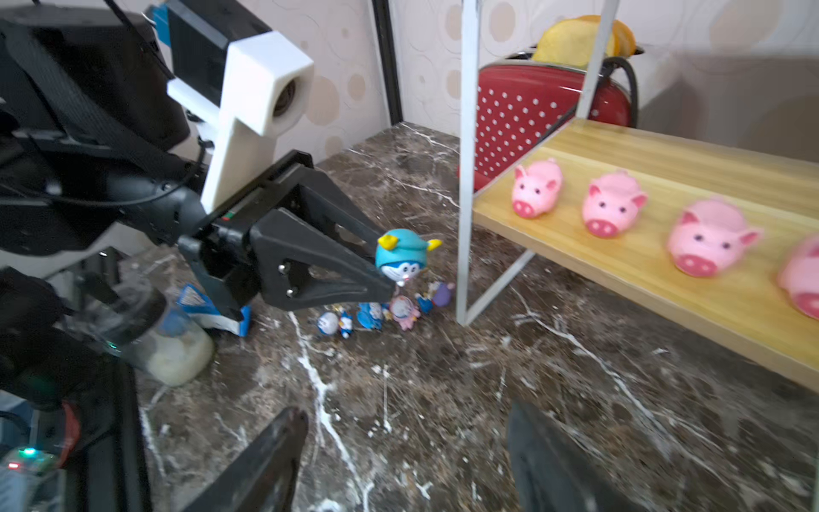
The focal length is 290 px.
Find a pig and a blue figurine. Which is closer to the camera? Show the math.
Pig: pixel (615, 201), depth ≈ 18.0 cm
Blue figurine: pixel (402, 249), depth ≈ 14.8 cm
Depths: 14.8 < 18.0
Answer: blue figurine
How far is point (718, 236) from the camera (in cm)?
15.0
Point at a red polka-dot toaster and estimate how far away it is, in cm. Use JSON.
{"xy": [527, 91], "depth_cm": 36.7}
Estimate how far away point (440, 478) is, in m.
0.246
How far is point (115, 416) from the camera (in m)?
0.310
